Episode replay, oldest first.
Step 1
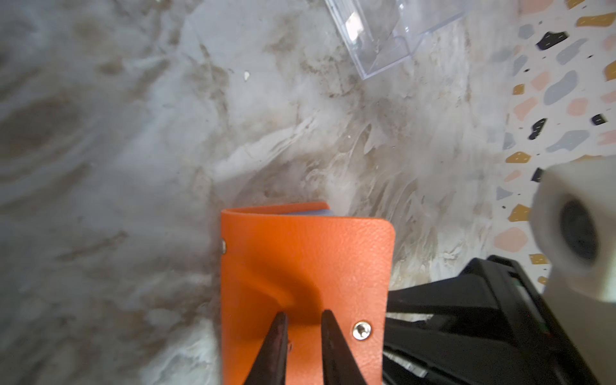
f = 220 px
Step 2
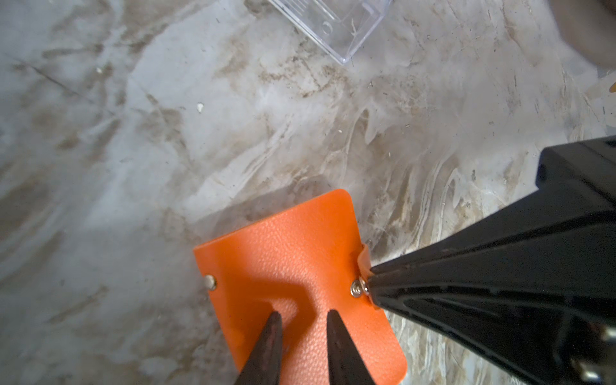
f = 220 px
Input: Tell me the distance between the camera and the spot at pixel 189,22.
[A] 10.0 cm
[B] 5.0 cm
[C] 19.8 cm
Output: [A] 10.0 cm
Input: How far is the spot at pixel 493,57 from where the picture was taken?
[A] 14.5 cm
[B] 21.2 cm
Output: [B] 21.2 cm
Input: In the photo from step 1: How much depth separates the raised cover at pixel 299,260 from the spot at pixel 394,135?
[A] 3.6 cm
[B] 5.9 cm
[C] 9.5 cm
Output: [C] 9.5 cm
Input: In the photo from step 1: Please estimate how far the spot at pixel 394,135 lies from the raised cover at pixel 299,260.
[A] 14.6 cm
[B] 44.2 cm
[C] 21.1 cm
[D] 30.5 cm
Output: [A] 14.6 cm
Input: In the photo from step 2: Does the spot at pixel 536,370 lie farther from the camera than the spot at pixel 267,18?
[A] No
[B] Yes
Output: [A] No
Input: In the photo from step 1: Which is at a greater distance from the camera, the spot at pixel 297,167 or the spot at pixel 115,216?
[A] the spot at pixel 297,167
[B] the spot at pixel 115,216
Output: [A] the spot at pixel 297,167
